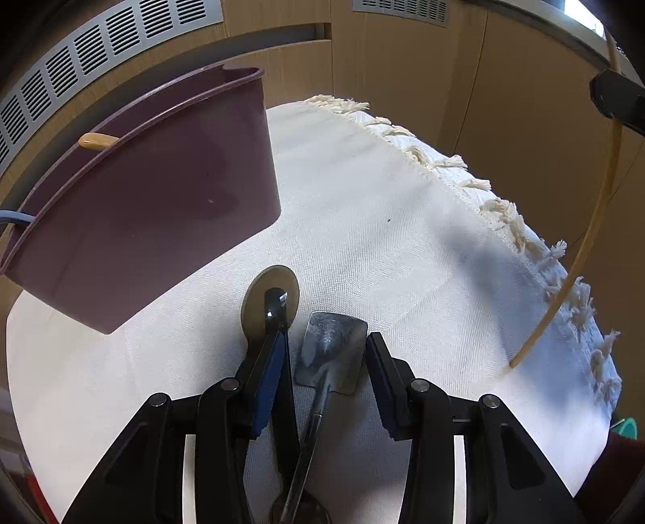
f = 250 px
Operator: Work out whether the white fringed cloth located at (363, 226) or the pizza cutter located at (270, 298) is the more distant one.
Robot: the white fringed cloth
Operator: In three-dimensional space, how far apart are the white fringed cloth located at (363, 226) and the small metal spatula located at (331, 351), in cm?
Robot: 8.9 centimeters
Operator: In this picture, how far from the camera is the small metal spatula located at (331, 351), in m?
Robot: 0.117 meters
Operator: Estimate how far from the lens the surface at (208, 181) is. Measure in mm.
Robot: 114 millimeters
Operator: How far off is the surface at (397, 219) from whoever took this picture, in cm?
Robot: 16.8 centimeters
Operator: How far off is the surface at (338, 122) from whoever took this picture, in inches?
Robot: 9.4 inches
